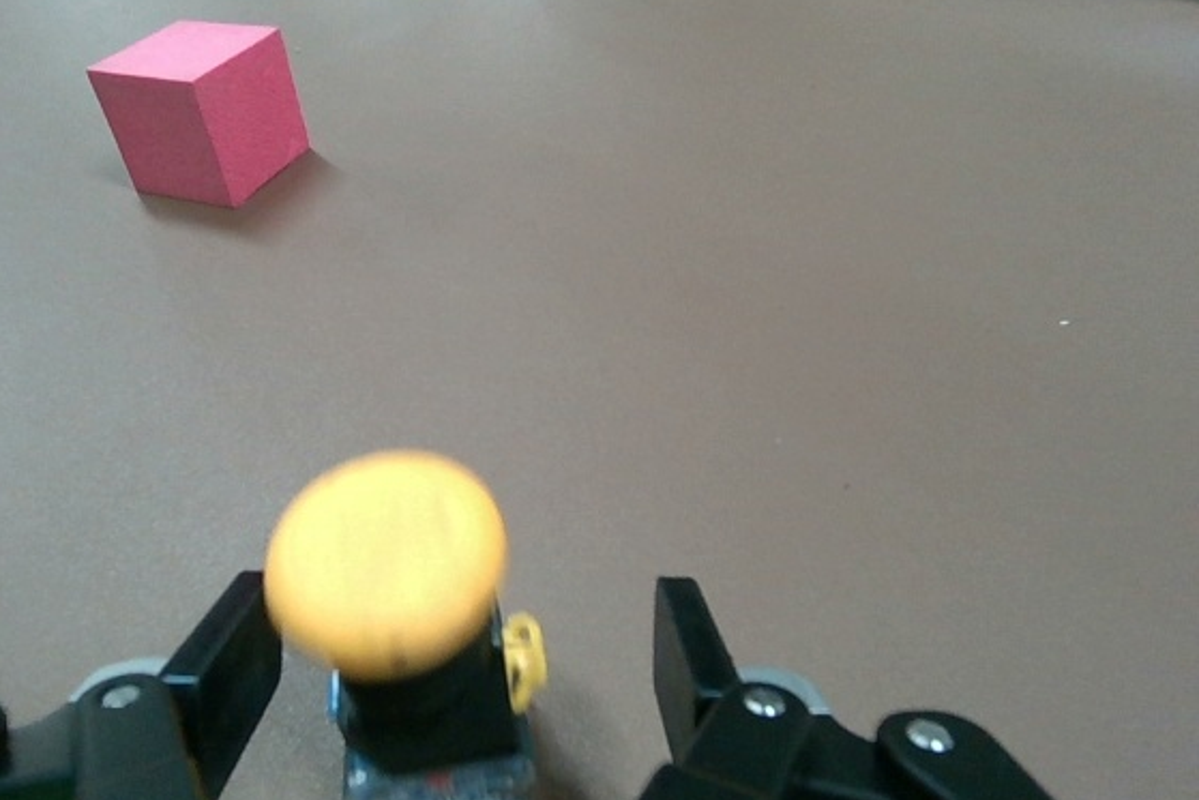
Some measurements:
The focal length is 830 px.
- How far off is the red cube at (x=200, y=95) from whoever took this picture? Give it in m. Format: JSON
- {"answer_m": 0.330}
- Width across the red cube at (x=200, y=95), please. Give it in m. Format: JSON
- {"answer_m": 0.082}
